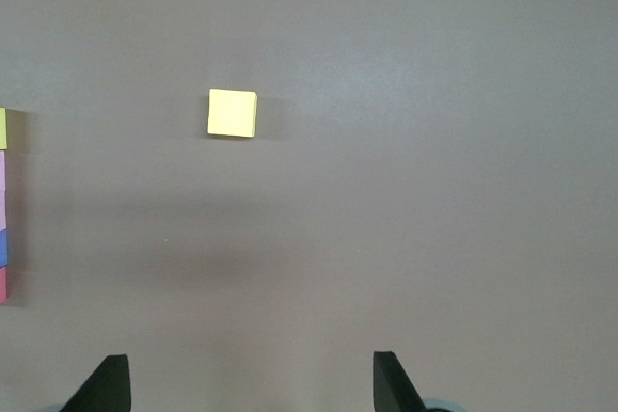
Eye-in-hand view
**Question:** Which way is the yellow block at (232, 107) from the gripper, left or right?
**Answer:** The answer is left.

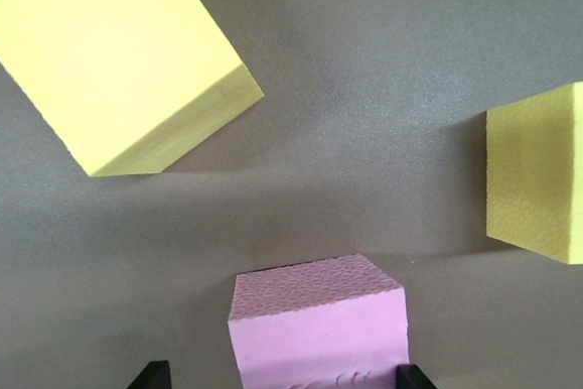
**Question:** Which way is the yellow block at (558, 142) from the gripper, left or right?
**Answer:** The answer is right.

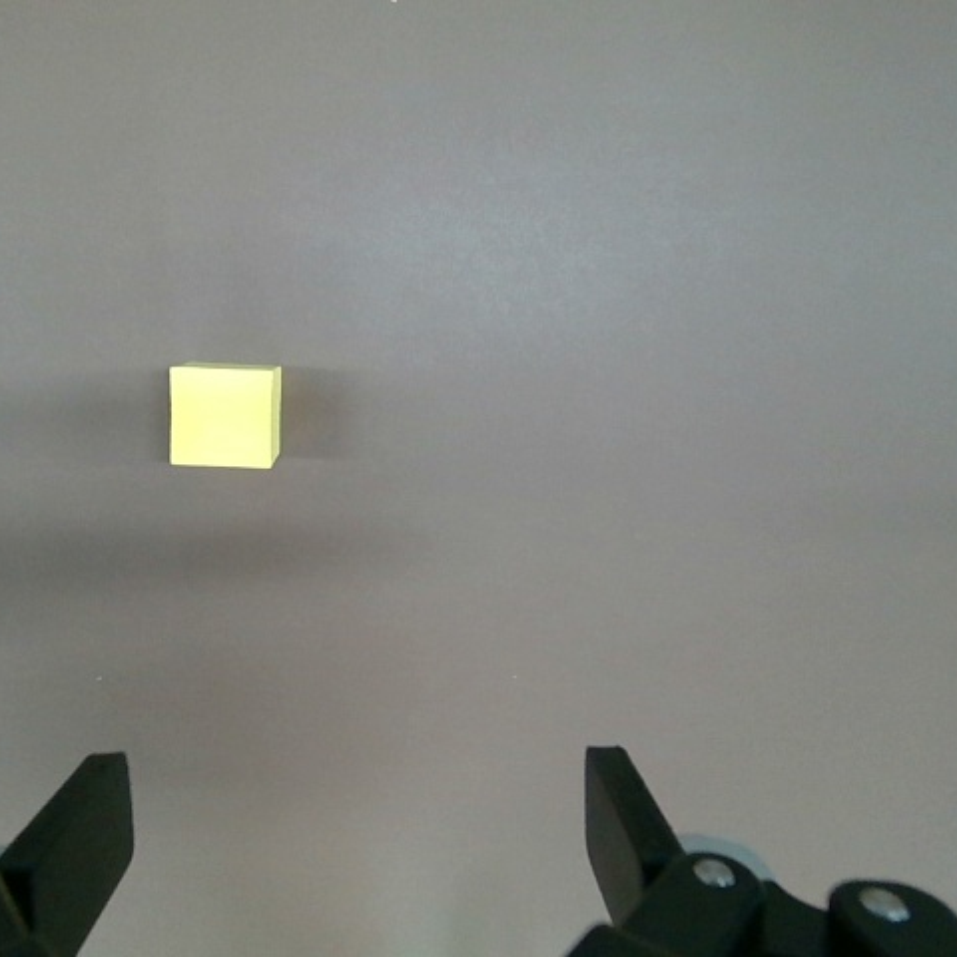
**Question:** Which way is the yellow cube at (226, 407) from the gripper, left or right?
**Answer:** The answer is left.

